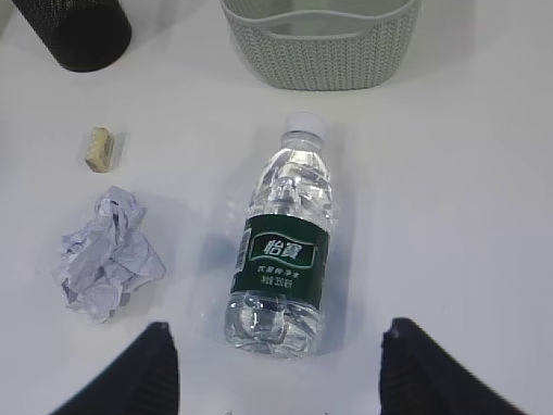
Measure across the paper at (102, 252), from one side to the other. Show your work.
Physical size ≈ 5.8 cm
Edges: (83, 227), (133, 291)
Size in the image = √((133 - 83)² + (291 - 227)²) = 81 px
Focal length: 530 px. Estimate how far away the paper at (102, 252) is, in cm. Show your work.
Distance from the camera = focal length × physical size / size in the image = 530 × 5.8 / 81 = 38.0 cm
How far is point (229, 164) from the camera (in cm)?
44.2
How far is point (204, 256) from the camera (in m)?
0.411
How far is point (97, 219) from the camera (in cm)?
36.6
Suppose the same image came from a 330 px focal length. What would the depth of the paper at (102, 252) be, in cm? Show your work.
Distance from the camera = focal length × physical size / size in the image = 330 × 5.8 / 81 = 23.6 cm
